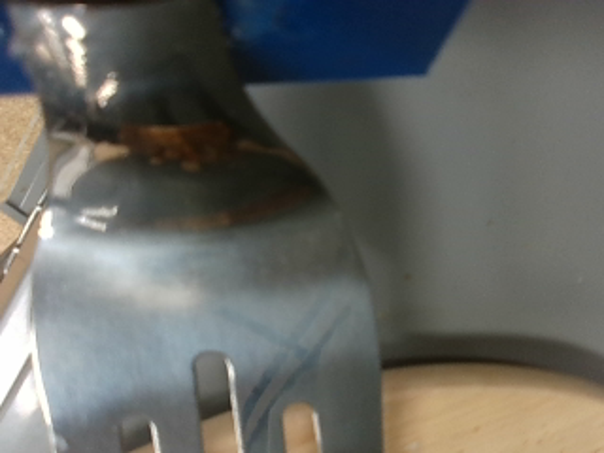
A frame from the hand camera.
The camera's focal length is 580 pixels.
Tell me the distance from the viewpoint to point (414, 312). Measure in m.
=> 0.123 meters
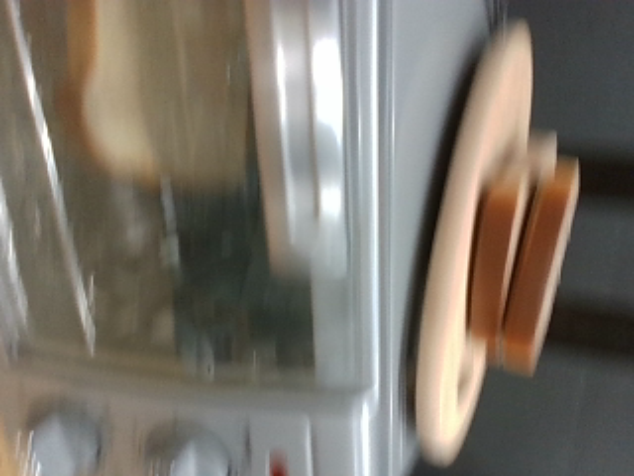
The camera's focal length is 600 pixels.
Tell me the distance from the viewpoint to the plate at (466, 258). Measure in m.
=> 0.231 meters
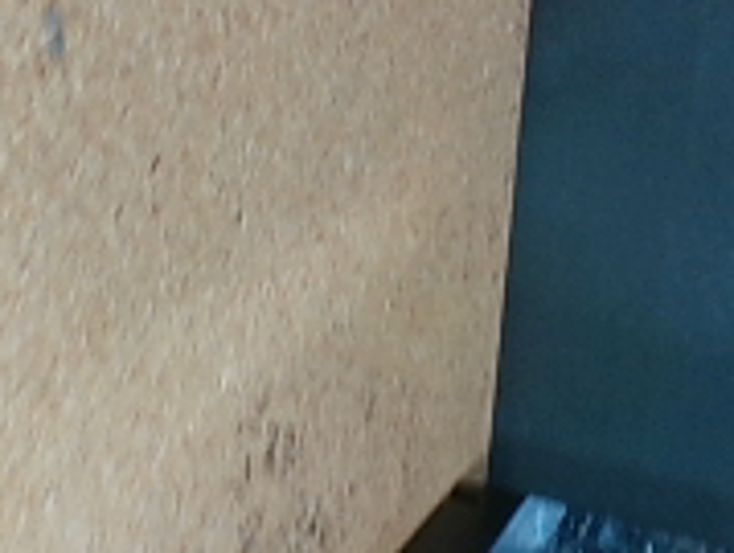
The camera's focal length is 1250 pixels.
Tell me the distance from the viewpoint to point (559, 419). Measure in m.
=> 0.534 meters
